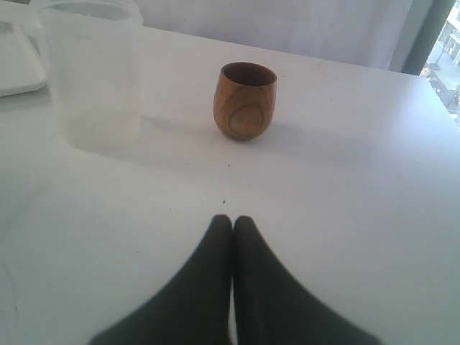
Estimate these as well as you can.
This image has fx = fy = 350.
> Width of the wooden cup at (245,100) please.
Maybe 7.1 cm.
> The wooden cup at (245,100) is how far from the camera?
Looks like 38.8 cm.
